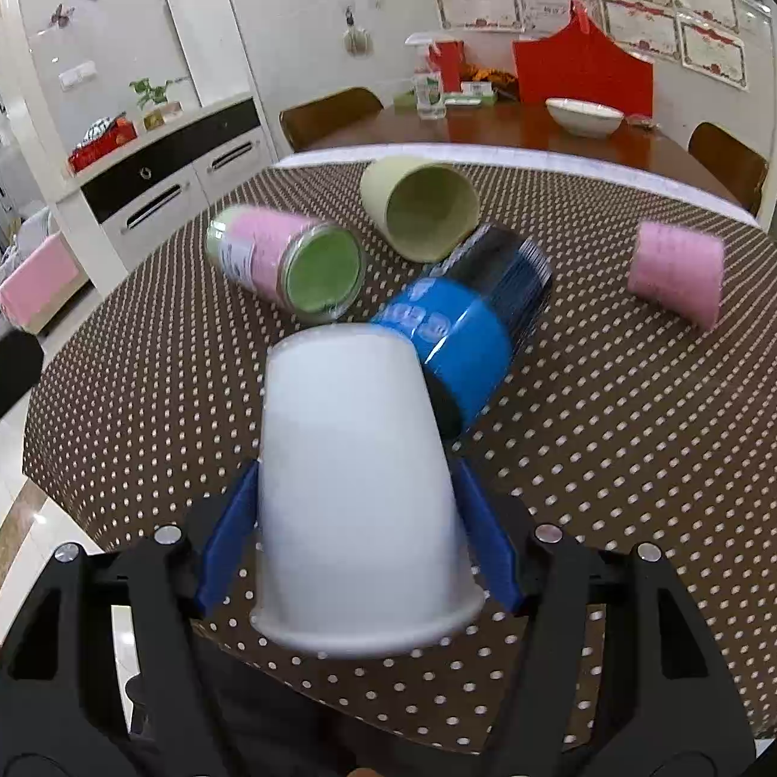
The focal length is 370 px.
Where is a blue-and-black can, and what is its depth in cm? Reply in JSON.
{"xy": [470, 314], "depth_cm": 14.6}
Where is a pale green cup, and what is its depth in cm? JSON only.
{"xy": [424, 206], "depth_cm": 27.1}
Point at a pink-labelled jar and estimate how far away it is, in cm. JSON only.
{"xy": [301, 263], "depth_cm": 22.2}
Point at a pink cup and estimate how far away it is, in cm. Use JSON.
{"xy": [656, 271], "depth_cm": 17.8}
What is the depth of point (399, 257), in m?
0.29
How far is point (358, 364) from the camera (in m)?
0.11
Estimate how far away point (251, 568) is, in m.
0.15
